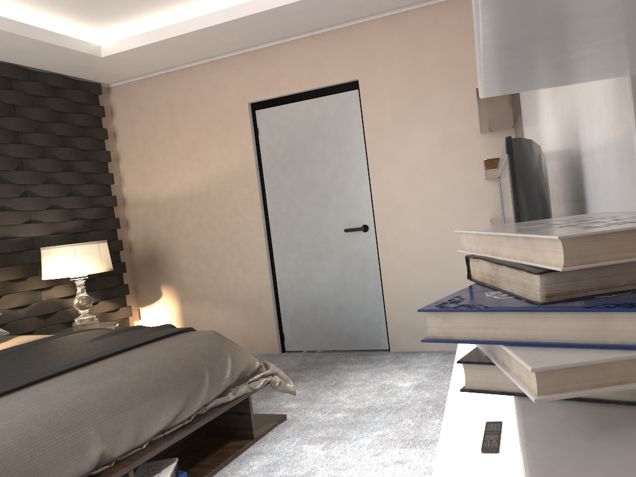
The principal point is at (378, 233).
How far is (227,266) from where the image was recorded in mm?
4696

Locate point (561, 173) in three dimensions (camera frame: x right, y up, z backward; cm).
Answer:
(46, 15, -137)

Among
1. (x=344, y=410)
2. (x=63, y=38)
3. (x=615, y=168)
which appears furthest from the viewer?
(x=63, y=38)

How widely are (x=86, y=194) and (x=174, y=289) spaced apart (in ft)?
3.57

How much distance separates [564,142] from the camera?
1276 millimetres

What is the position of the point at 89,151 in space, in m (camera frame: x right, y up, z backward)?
(-2.49, 0.70, -4.70)

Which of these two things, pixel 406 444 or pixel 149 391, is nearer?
pixel 149 391

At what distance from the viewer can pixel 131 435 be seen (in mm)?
2082

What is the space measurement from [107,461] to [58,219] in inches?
116

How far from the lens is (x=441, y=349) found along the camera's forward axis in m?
4.05

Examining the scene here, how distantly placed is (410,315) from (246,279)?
1.47 metres

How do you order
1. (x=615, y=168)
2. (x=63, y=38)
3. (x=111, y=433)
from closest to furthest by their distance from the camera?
(x=615, y=168), (x=111, y=433), (x=63, y=38)

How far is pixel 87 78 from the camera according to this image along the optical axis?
4681 millimetres

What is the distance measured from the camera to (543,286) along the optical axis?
1.23 feet

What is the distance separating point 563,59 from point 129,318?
17.0 feet

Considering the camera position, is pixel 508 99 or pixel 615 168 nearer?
pixel 615 168

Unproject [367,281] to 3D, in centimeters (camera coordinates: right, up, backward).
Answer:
(-8, -38, -428)

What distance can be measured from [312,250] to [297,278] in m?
0.28

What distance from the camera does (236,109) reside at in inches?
179

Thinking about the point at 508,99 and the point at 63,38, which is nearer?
the point at 508,99

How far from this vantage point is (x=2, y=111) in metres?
3.99

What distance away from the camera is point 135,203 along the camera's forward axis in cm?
501

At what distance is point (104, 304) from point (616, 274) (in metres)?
5.00
